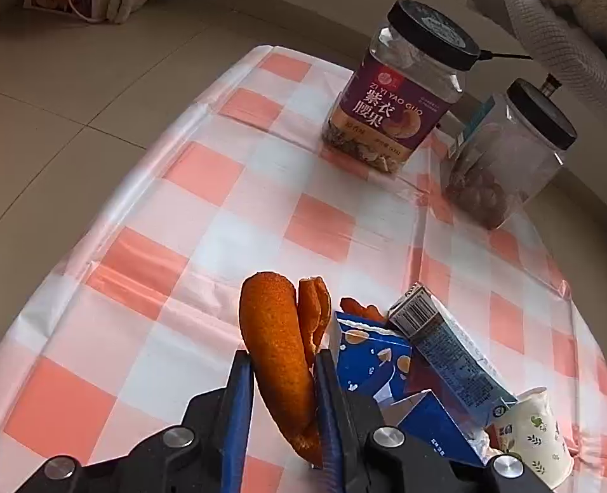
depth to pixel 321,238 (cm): 33.6
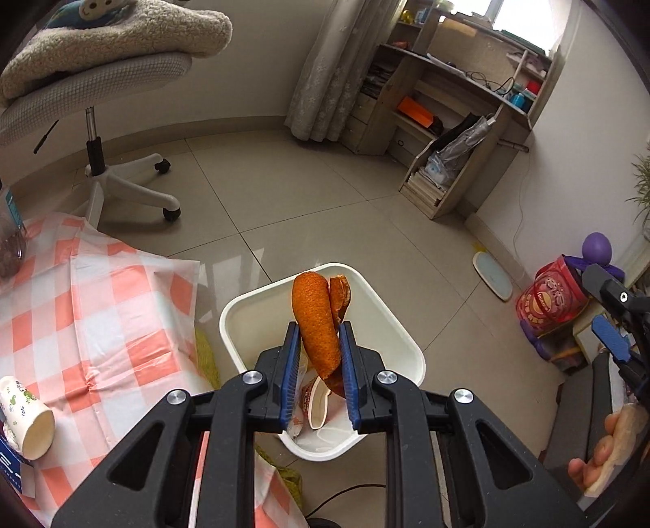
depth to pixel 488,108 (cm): 90.9
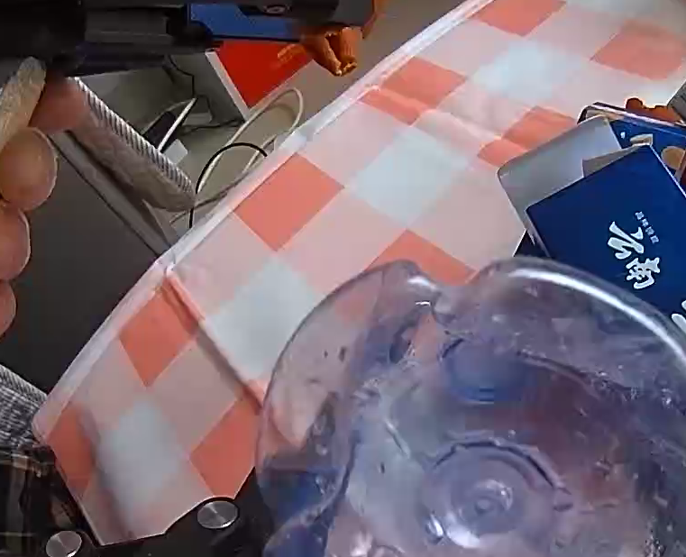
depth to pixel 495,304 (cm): 8.8
